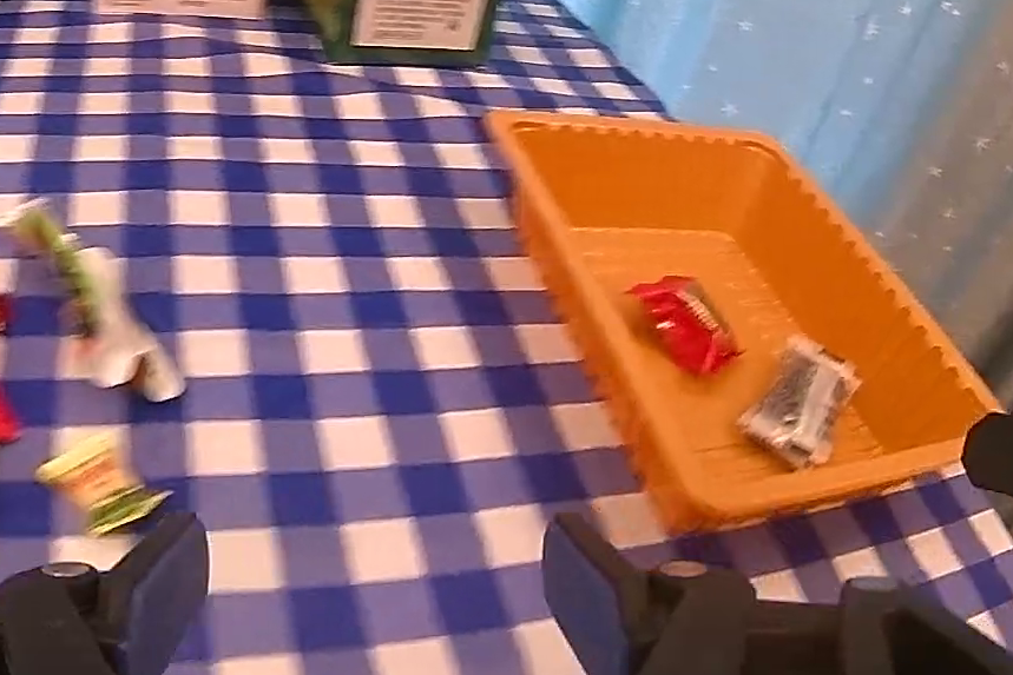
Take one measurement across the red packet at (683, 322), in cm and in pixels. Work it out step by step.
Real span: about 5.7 cm
Edges: (655, 280), (716, 372)
Span in the image = sqrt((716 - 655)^2 + (372 - 280)^2) = 110 px
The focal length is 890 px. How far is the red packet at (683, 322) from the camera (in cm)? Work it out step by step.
Distance from the camera = focal length * real span / span in the image = 890 * 5.7 / 110 = 46.1 cm
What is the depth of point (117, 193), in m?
0.467
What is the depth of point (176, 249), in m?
0.446
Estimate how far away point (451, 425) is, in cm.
39.2
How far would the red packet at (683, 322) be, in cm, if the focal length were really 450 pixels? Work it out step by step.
Distance from the camera = focal length * real span / span in the image = 450 * 5.7 / 110 = 23.3 cm
